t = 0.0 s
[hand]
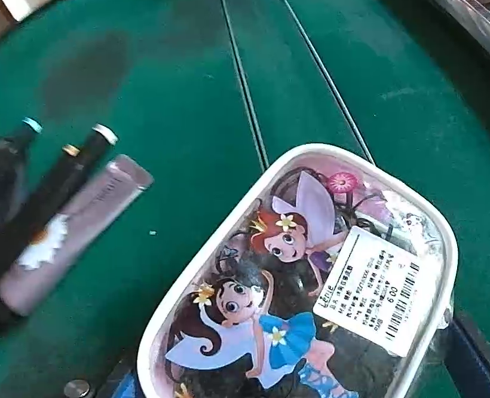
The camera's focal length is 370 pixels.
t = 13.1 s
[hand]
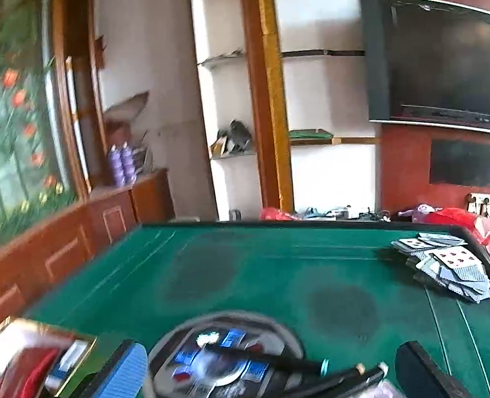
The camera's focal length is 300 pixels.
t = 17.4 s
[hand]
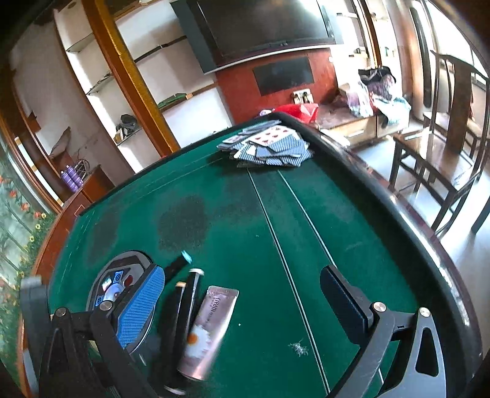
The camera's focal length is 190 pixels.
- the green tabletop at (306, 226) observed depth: 21.1 cm
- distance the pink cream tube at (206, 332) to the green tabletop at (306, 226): 16.0 cm
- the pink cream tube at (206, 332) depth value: 15.4 cm
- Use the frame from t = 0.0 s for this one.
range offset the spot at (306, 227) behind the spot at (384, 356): 2.1 cm
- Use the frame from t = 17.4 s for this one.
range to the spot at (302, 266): 18.0 cm
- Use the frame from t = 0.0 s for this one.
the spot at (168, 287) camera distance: 16.6 cm
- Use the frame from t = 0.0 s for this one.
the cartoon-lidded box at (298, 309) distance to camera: 9.3 cm
